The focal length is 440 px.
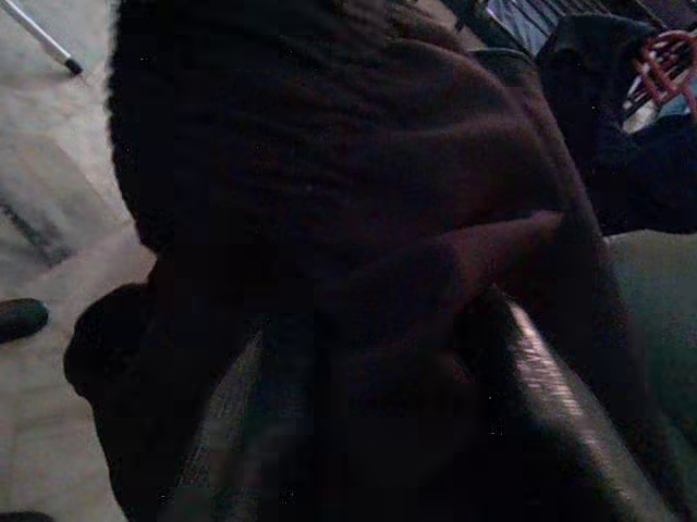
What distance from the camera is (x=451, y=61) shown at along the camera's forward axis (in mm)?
92

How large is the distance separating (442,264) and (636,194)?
1.487 feet

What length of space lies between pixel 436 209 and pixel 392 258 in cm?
1.7

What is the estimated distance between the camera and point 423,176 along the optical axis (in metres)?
0.085

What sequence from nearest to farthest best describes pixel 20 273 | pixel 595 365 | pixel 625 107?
pixel 595 365
pixel 625 107
pixel 20 273

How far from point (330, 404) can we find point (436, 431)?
0.018 m

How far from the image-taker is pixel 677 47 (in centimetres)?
44.4

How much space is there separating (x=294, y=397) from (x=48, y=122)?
101.7cm

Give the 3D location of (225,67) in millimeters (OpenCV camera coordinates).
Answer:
(-23, -35, 80)

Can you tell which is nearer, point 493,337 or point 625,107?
point 493,337

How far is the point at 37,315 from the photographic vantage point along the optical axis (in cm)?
67.9

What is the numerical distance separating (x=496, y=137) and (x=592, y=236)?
34 mm

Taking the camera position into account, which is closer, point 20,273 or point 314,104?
point 314,104

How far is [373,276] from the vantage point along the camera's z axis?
7.6 centimetres

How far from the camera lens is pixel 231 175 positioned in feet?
0.272

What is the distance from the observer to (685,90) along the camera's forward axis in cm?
43.7

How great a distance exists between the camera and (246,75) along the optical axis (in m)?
0.080

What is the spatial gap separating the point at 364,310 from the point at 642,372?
0.223 ft

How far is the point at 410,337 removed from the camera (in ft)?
0.236

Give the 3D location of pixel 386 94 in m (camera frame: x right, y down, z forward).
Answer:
(0.007, -0.032, 0.087)

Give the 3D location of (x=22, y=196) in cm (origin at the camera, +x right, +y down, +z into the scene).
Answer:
(-58.0, -10.6, 76.8)

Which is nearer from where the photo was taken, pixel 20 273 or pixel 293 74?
pixel 293 74

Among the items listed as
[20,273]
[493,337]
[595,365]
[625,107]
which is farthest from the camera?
[20,273]
